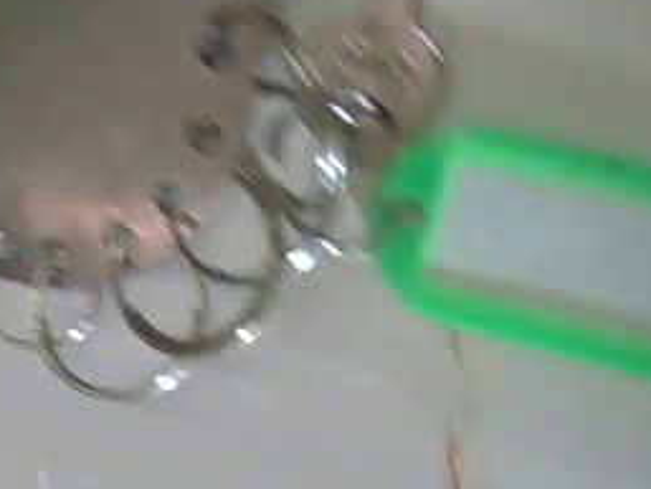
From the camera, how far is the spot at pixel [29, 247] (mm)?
130
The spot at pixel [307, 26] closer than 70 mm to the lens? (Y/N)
N
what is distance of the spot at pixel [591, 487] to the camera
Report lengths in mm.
120
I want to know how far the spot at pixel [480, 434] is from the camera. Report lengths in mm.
122
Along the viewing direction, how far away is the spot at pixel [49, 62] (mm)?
122
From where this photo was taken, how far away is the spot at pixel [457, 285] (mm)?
117
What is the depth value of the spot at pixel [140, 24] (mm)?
118
